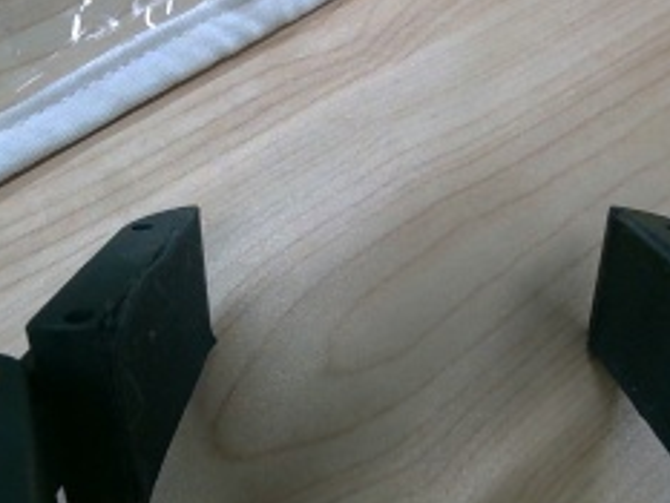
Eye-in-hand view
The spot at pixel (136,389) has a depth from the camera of 73 mm.
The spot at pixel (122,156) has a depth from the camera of 122 mm.
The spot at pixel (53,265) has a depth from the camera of 112 mm.
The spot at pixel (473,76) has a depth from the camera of 130 mm.
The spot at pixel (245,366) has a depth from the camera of 103 mm.
